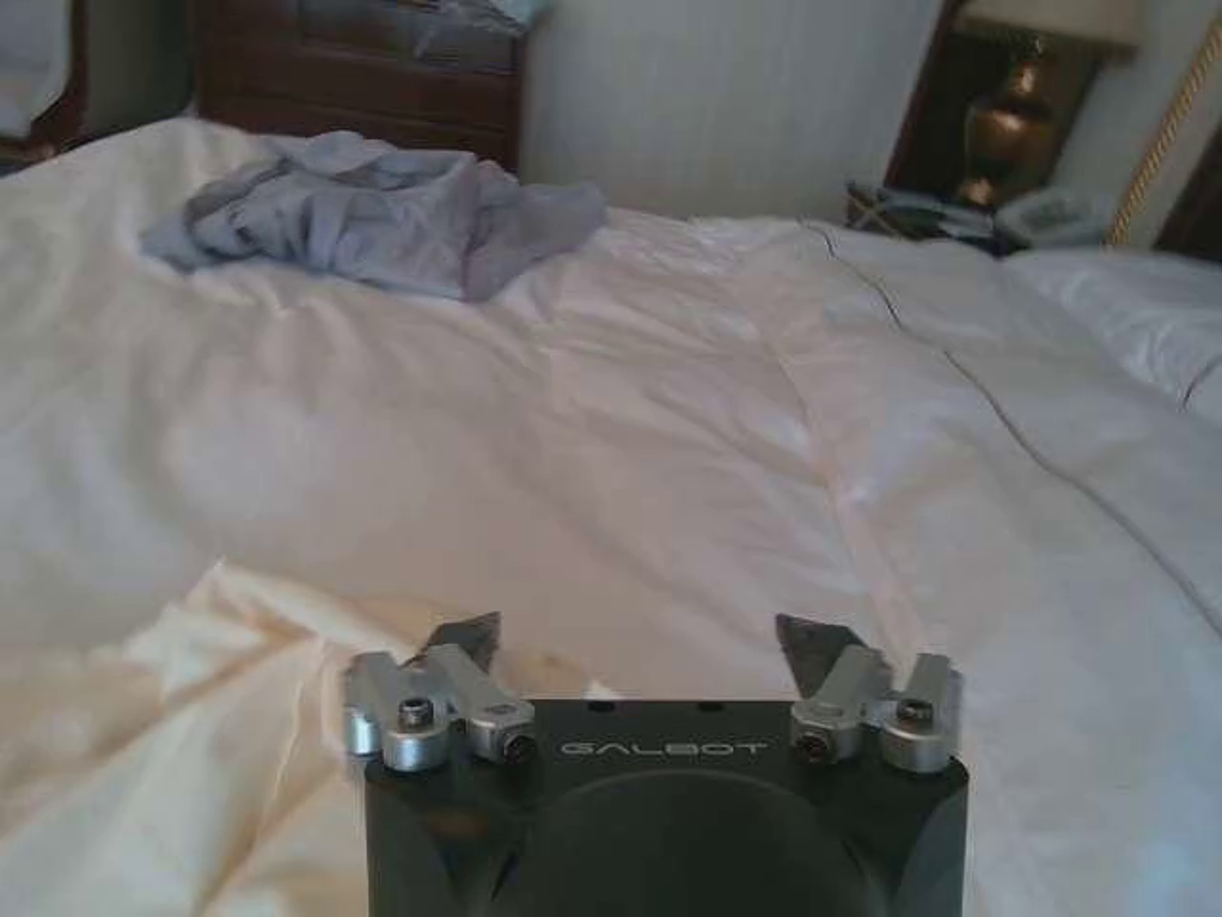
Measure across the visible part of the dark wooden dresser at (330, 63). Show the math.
Actual size ≈ 110.9 cm
Edges: (195, 43), (520, 92)
Apparent size = √((520 - 195)² + (92 - 43)²) = 329 px
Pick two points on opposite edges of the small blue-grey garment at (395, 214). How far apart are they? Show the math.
Actual size ≈ 56.9 cm
Edges: (197, 194), (588, 235)
Apparent size = √((588 - 197)² + (235 - 194)²) = 393 px
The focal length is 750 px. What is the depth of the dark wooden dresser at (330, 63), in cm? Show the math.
Depth = focal length × actual size / apparent size = 750 × 110.9 / 329 = 252.8 cm
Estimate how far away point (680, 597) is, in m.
0.497
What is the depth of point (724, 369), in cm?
80.8
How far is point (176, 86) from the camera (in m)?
2.893
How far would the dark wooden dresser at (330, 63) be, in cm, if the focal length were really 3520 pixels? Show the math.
Depth = focal length × actual size / apparent size = 3520 × 110.9 / 329 = 1186.5 cm
